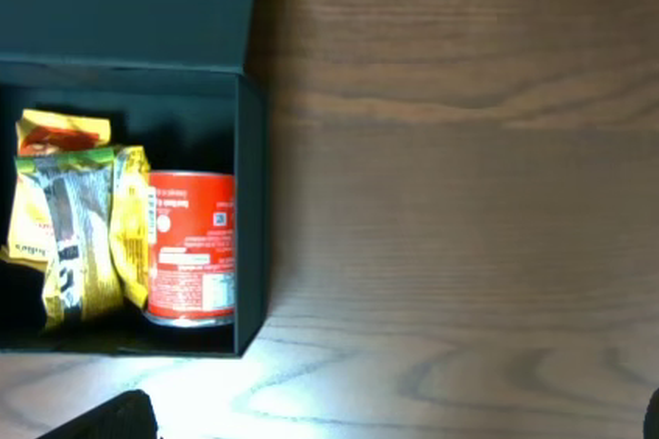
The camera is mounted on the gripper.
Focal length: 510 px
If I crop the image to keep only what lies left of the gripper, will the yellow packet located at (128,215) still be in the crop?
yes
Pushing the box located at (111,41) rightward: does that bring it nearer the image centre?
yes
